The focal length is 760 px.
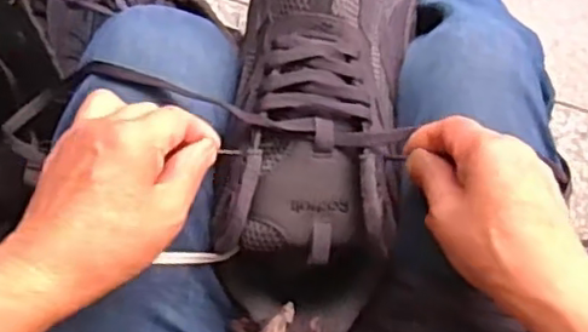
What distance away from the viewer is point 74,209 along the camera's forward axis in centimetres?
33.1

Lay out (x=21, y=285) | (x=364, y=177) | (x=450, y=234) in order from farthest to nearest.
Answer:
(x=364, y=177)
(x=450, y=234)
(x=21, y=285)

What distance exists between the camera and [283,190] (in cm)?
41.8

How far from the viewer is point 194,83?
1.448 ft

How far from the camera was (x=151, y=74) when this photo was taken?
44.2cm

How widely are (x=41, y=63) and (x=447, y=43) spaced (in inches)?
10.87

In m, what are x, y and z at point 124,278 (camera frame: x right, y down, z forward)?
(-0.074, 0.049, 0.340)

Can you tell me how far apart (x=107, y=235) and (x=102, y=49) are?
0.571ft

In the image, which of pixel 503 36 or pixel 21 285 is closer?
pixel 21 285

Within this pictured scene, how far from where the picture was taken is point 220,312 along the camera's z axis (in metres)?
0.456

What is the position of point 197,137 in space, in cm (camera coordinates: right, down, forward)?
(-4.9, -1.5, 39.2)

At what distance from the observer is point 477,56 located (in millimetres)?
447

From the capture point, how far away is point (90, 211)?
1.081 ft

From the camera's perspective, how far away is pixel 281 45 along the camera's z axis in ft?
1.407

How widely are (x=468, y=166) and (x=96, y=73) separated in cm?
22.6

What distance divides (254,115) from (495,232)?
0.146 m

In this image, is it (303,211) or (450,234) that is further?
(303,211)

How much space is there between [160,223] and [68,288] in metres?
0.049

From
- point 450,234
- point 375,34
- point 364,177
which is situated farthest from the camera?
point 375,34

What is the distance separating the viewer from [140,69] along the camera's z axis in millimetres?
443

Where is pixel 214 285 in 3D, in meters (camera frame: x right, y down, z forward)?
(-0.046, 0.069, 0.450)

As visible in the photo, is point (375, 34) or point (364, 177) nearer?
point (364, 177)

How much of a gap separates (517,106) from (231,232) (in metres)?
0.183
